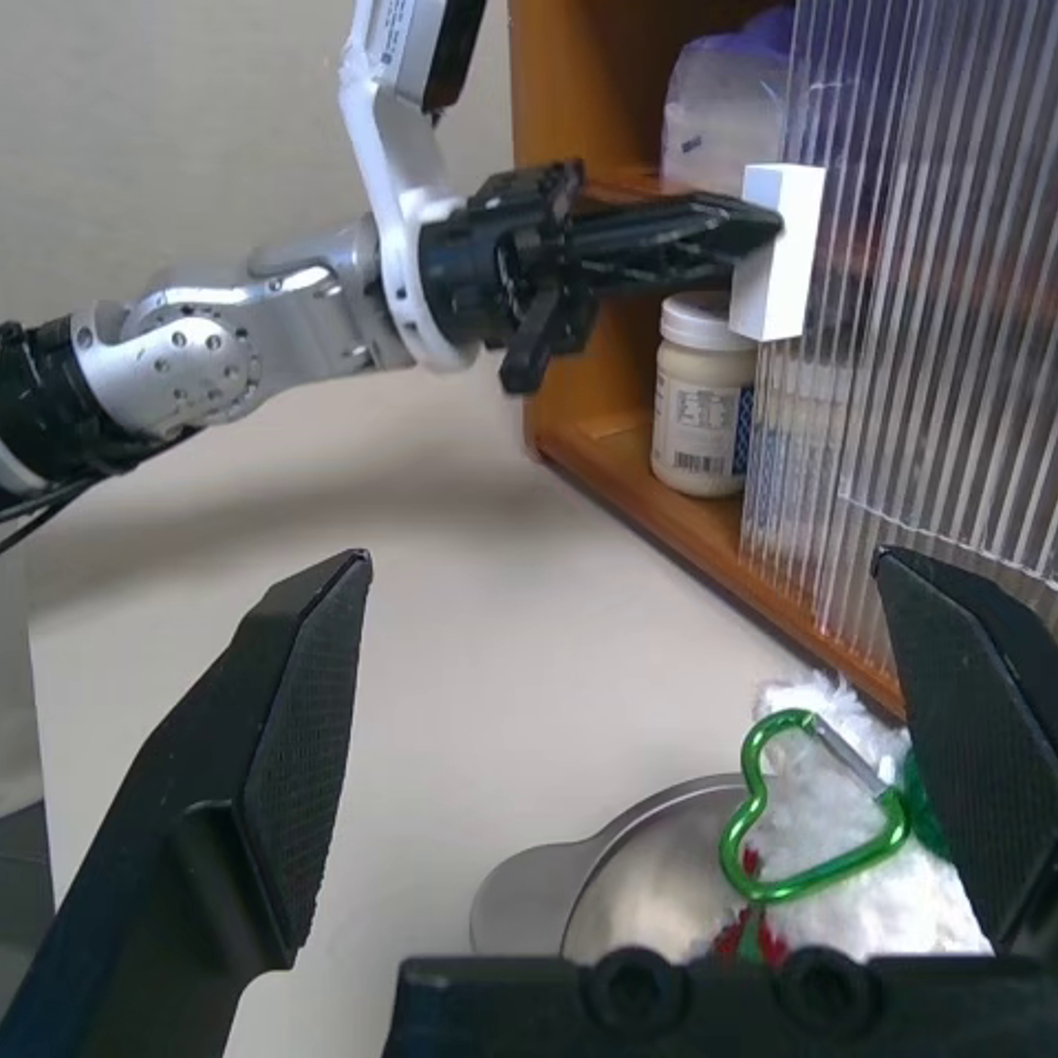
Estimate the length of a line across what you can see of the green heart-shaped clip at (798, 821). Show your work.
Physical span ≈ 3.5 cm
Edge pixels: (741, 768), (854, 874)
Span in the image = sqrt((854 - 741)^2 + (874 - 768)^2) = 155 px
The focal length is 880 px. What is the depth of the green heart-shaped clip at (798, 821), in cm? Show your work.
Depth = focal length * physical span / span in the image = 880 * 3.5 / 155 = 19.9 cm
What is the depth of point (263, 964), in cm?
7.7
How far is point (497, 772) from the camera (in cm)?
31.4
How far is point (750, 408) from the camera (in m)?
0.380
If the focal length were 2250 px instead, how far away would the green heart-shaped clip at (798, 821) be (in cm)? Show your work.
Depth = focal length * physical span / span in the image = 2250 * 3.5 / 155 = 50.8 cm
